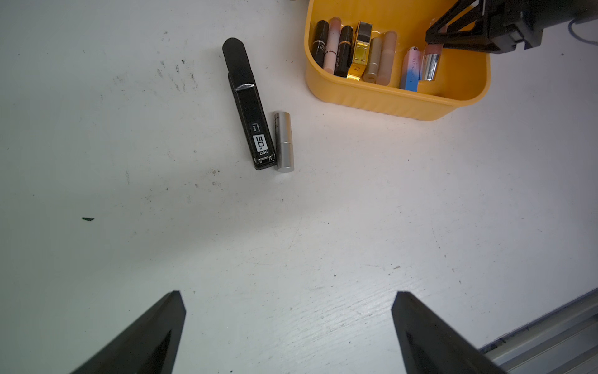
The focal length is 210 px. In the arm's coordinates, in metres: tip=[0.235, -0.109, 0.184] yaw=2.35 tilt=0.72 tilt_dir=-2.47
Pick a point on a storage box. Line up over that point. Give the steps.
Storage box: pixel (459, 86)
Going straight down, the gripper lands at: (283, 263)
Error right in the image ≈ 0.252 m
Error up in the image ≈ 0.226 m
Image right, in the arm's axes = (cos(yaw), sin(yaw)) = (cos(2.35), sin(2.35)) = (-0.703, 0.711)
Image up, in the arm's axes = (-sin(yaw), cos(yaw)) = (-0.711, -0.703)
Move = error right * image right + error up * image up = 0.252 * (-0.703, 0.711) + 0.226 * (-0.711, -0.703) = (-0.338, 0.020) m
Goal = tip + move = (0.235, -0.109) + (-0.338, 0.020) = (-0.103, -0.089) m
Distance to move = sqrt((-0.338)^2 + 0.020^2) = 0.339 m
Lined up to begin with (within 0.02 m)? 0.339 >= 0.02, so no
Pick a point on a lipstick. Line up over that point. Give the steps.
Lipstick: pixel (343, 55)
Going straight down, the gripper lands at: (283, 263)
Error right in the image ≈ 0.087 m
Error up in the image ≈ 0.273 m
Image right, in the arm's axes = (cos(yaw), sin(yaw)) = (cos(2.35), sin(2.35)) = (-0.703, 0.711)
Image up, in the arm's axes = (-sin(yaw), cos(yaw)) = (-0.711, -0.703)
Move = error right * image right + error up * image up = 0.087 * (-0.703, 0.711) + 0.273 * (-0.711, -0.703) = (-0.255, -0.130) m
Goal = tip + move = (0.235, -0.109) + (-0.255, -0.130) = (-0.020, -0.239) m
Distance to move = sqrt((-0.255)^2 + (-0.130)^2) = 0.286 m
Lined up to begin with (within 0.02 m)? 0.286 >= 0.02, so no
